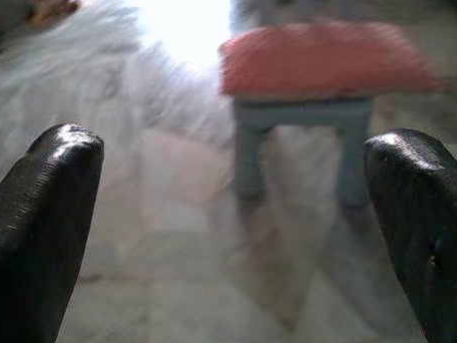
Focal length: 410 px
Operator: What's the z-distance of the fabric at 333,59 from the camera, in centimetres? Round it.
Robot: 84
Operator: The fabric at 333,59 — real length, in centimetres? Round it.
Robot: 40
